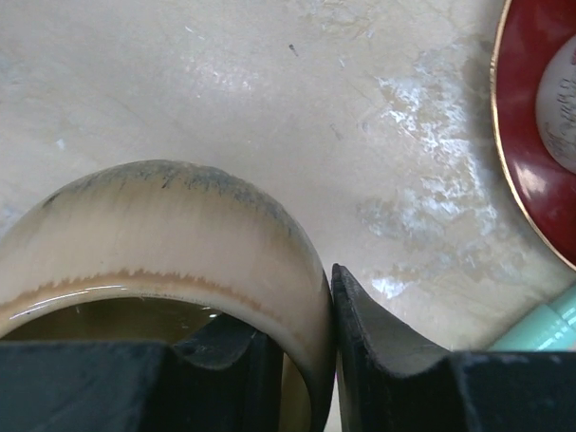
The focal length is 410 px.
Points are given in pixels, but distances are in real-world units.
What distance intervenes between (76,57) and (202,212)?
261mm

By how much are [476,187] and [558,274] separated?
0.088 metres

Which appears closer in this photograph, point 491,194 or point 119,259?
point 119,259

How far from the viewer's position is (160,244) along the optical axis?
0.082 meters

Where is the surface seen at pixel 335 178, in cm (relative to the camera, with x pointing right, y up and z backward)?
(3.3, 2.6, -28.7)

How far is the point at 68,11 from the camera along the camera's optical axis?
0.943ft

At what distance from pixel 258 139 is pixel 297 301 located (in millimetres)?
207

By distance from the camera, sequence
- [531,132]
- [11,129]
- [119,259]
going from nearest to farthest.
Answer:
[119,259] < [531,132] < [11,129]

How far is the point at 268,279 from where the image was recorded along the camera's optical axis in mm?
91

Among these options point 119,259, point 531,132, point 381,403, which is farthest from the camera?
point 531,132

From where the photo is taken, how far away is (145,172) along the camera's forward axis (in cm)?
10.0

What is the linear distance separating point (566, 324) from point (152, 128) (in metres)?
0.311

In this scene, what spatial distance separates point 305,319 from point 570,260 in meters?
0.241

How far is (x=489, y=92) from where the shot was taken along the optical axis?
264 millimetres

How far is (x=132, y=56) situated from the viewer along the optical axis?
0.288 m

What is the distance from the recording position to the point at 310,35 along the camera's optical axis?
0.890ft

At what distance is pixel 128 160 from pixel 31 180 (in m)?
0.077

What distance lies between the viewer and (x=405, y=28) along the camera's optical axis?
0.864 feet

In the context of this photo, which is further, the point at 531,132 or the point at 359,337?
the point at 531,132

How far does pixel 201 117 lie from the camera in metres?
0.290

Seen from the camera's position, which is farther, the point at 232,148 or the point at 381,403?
the point at 232,148

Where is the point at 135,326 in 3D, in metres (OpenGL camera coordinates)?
(-0.049, -0.035, -0.134)

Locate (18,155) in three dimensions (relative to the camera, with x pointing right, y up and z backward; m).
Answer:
(-0.196, 0.044, -0.311)
